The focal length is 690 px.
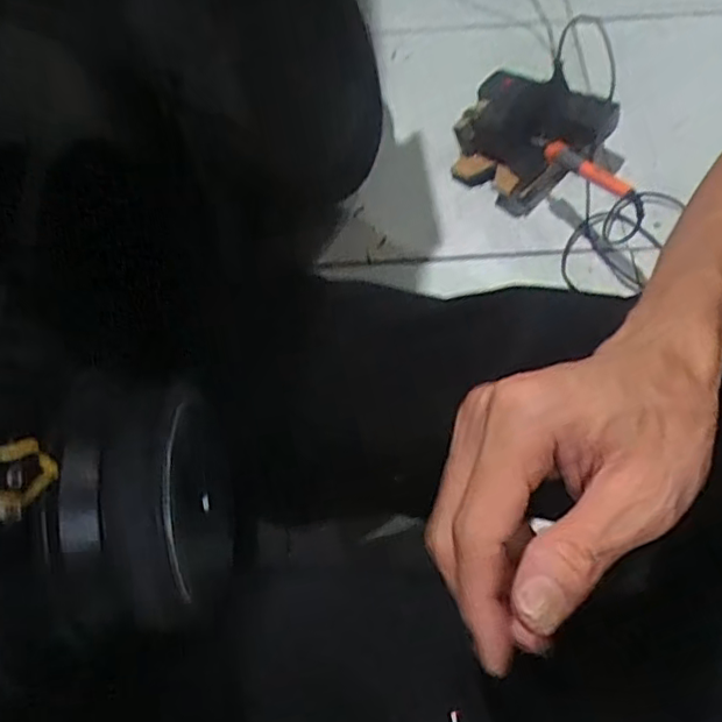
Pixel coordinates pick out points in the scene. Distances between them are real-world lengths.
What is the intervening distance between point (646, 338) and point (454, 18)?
2.806 ft

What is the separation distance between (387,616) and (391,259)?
53.0 centimetres

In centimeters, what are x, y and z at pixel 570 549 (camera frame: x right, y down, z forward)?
(6.2, 5.5, 20.2)

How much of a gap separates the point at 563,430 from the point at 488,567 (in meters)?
0.048

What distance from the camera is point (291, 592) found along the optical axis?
0.348 m

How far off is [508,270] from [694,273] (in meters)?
0.502

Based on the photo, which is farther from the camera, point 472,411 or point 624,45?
point 624,45

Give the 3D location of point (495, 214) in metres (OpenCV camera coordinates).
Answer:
(0.162, -0.176, 0.832)

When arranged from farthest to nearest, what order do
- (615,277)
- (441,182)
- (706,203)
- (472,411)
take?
(441,182) > (615,277) > (706,203) > (472,411)

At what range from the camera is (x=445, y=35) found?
0.958 m

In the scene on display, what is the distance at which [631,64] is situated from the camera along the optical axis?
887 millimetres

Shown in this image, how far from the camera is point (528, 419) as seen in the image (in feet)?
0.699

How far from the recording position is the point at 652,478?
0.213 meters

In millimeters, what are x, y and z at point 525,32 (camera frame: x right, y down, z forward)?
(228, -456, 957)

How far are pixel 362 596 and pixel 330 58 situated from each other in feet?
1.853

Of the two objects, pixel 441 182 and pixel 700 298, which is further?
pixel 441 182

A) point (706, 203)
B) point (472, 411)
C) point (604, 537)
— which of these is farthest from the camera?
point (706, 203)

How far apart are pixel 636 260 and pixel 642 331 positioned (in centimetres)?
56.0

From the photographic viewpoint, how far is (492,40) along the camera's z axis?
3.114 feet

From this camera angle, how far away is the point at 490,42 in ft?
3.110

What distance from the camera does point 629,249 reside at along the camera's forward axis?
792mm

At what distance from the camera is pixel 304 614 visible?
34.5 centimetres

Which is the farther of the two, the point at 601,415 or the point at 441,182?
the point at 441,182
